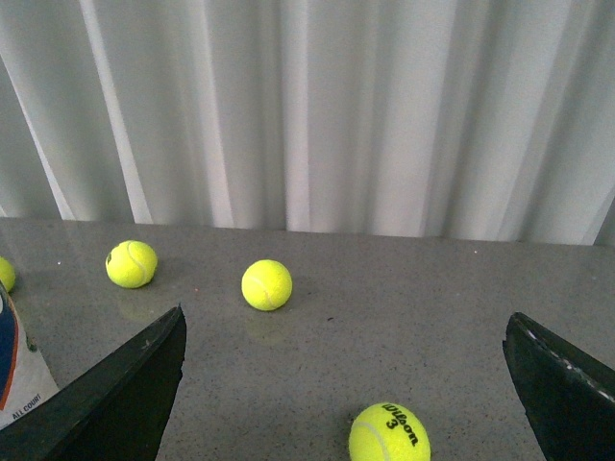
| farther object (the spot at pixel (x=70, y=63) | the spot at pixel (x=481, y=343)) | The spot at pixel (x=70, y=63) |
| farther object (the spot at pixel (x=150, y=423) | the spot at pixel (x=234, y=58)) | The spot at pixel (x=234, y=58) |
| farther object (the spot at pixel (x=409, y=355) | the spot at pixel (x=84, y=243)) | The spot at pixel (x=84, y=243) |
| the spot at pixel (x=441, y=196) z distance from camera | 707 millimetres |
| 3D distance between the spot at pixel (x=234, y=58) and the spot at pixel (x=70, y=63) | 285 millimetres |
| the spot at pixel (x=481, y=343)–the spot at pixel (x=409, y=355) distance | 98 millimetres |
